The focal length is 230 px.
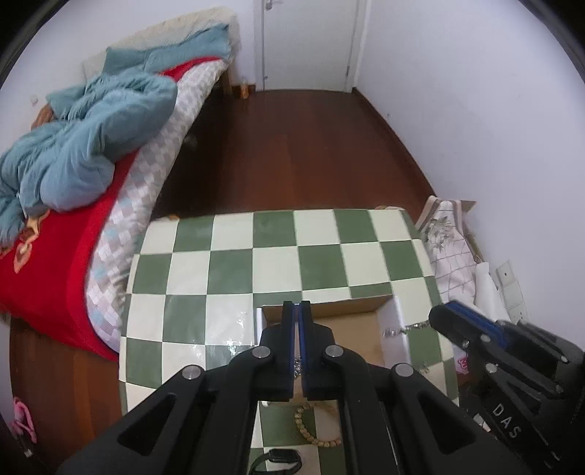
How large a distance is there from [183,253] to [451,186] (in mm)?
1137

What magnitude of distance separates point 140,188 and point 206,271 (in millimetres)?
316

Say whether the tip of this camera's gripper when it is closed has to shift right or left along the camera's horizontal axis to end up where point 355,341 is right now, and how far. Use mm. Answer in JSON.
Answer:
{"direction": "right", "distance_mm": 92}

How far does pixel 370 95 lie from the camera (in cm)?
153.0

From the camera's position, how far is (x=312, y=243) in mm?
388

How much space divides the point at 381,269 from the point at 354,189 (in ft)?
2.700

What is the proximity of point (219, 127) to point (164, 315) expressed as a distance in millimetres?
1476

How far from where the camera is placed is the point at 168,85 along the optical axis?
1.424 feet

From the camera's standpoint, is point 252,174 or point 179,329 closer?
point 179,329

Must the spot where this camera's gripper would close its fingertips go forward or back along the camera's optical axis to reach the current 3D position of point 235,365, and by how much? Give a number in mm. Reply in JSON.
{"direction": "back", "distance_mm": 59}

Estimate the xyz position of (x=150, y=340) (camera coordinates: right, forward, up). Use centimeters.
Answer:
(-23.0, 28.3, -14.9)

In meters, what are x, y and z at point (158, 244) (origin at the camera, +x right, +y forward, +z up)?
(-0.259, 0.373, 0.006)

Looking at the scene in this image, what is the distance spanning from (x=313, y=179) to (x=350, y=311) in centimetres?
92.4

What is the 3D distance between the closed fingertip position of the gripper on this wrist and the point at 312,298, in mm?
214

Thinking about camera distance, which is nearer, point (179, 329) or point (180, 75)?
point (179, 329)

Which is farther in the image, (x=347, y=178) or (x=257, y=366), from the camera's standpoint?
(x=347, y=178)

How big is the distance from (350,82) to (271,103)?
86.8 centimetres

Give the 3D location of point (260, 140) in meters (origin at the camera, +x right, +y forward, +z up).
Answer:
(-0.216, 1.289, 0.681)

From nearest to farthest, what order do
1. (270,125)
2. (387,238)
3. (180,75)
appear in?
(387,238)
(180,75)
(270,125)

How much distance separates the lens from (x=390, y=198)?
108.7 cm

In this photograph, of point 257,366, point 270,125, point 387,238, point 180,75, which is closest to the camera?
point 257,366

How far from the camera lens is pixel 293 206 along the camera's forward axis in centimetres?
101.9

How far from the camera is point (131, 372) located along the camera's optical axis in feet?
0.818

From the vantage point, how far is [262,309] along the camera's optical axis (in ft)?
0.862

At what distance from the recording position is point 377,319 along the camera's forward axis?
0.320 meters

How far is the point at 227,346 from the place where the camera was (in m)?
0.294

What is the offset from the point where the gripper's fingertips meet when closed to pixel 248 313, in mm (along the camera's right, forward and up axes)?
(-69, 191, -64)
